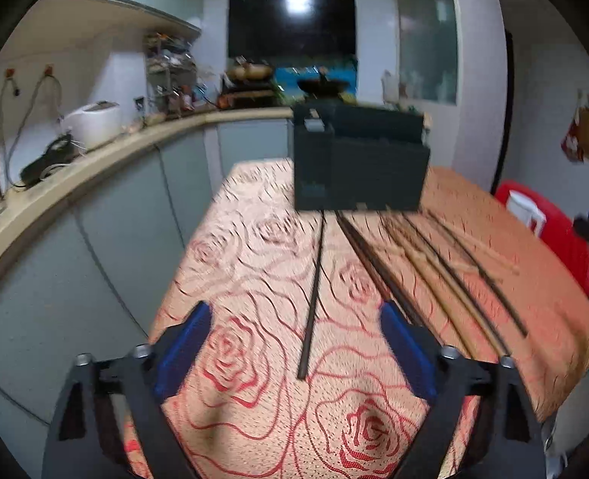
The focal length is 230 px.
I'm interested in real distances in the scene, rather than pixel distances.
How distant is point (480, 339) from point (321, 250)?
207 mm

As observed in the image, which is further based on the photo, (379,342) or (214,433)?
(379,342)

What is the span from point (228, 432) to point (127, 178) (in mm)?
691

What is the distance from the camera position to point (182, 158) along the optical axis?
886mm

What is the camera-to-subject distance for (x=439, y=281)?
226 mm

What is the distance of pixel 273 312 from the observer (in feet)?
0.666

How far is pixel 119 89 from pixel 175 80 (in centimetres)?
44.1

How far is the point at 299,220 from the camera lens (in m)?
0.336

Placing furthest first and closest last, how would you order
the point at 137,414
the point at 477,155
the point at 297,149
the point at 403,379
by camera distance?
the point at 477,155, the point at 297,149, the point at 403,379, the point at 137,414

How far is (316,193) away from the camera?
1.113ft

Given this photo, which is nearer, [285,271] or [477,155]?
[285,271]

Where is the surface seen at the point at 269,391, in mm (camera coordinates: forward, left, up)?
(141, 18, -108)

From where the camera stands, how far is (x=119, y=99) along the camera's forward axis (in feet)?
2.474

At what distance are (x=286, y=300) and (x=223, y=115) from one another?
112.0cm

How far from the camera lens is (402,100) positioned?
129.5cm

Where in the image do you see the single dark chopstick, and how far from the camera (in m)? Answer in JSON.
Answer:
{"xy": [313, 294], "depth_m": 0.220}

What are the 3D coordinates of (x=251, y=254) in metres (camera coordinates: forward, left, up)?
(0.273, 0.051, -0.017)

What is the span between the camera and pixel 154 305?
0.689 m
